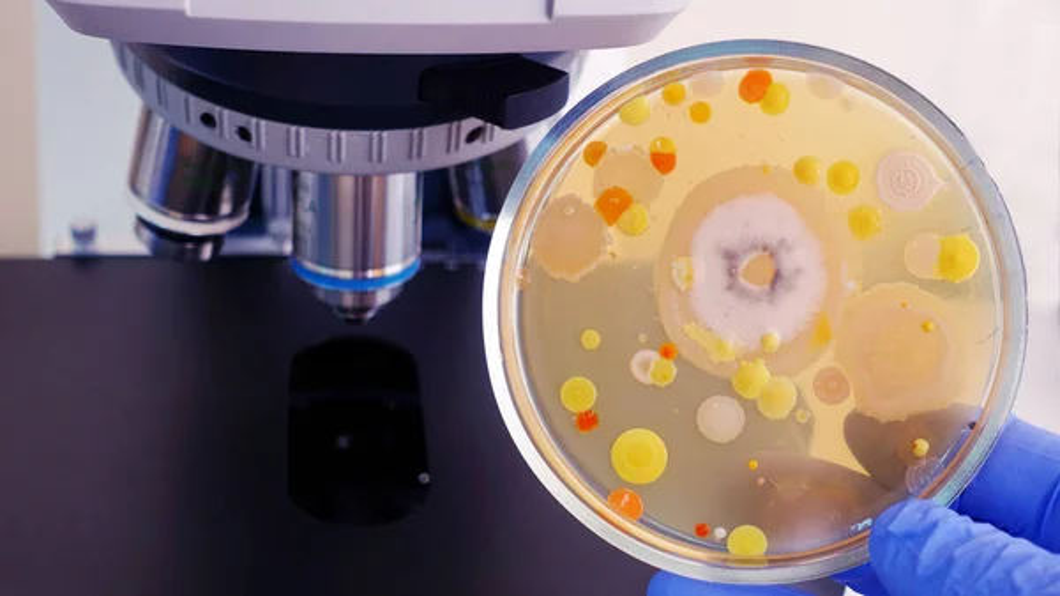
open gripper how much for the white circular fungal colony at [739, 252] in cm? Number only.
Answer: 2.3
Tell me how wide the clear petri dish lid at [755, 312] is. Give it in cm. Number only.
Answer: 9.3
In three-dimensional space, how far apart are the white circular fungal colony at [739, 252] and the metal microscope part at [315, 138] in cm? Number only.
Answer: 7.5
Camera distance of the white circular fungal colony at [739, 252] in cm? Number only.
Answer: 26.8
